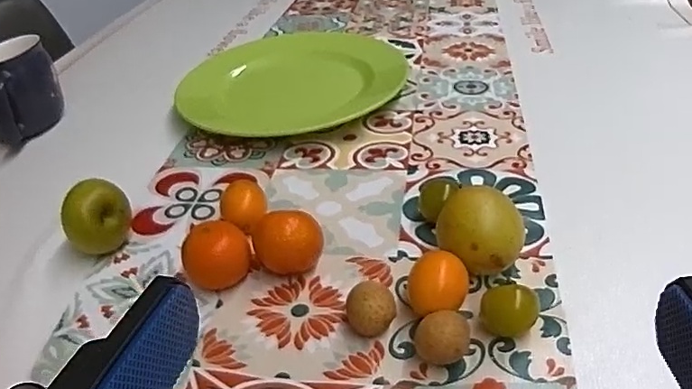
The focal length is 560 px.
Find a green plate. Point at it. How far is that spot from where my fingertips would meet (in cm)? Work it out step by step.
Where the fingertips would meet: pixel (432, 268), depth ≈ 12.9 cm
Green plate: pixel (286, 85), depth ≈ 52.3 cm
Forward = object depth − fingertip depth = 52.3 − 12.9 = 39.4 cm
Right of the fingertips ≈ -13.7 cm
Down from the fingertips ≈ -6.5 cm
Total distance = √(forward² + right² + down²) = √(39.4² + (-13.7)² + (-6.5)²) = 42.2 cm
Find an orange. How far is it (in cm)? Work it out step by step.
Location: (286, 236)
Edge pixels: (253, 243), (323, 243)
Size in pixels = 323 − 253 = 70 px
True size ≈ 3.9 cm
Distance from the camera = focal length × true size ÷ size in pixels = 560 × 3.9 ÷ 70 = 31.2 cm
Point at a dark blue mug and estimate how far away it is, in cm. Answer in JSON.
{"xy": [21, 93], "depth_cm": 42.9}
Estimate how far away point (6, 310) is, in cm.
26.2
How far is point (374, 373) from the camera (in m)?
0.248
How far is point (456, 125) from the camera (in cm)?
46.0
